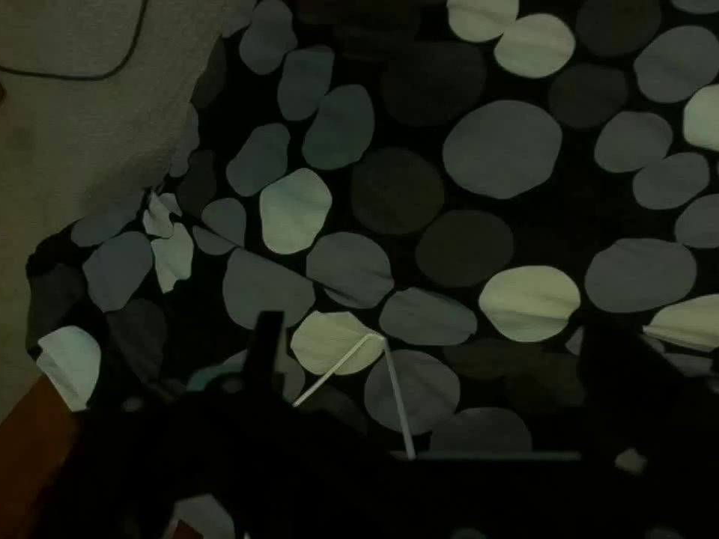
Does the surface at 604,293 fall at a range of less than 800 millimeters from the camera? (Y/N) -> Y
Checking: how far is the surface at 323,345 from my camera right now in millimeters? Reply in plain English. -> The z-distance from the camera to the surface at 323,345 is 547 millimeters.
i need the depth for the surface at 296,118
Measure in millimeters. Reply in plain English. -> The z-distance from the camera to the surface at 296,118 is 495 millimeters.
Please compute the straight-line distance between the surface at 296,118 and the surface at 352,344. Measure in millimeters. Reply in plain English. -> The distance from the surface at 296,118 to the surface at 352,344 is 223 millimeters.
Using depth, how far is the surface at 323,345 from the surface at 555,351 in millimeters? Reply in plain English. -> The Euclidean distance from the surface at 323,345 to the surface at 555,351 measures 221 millimeters.
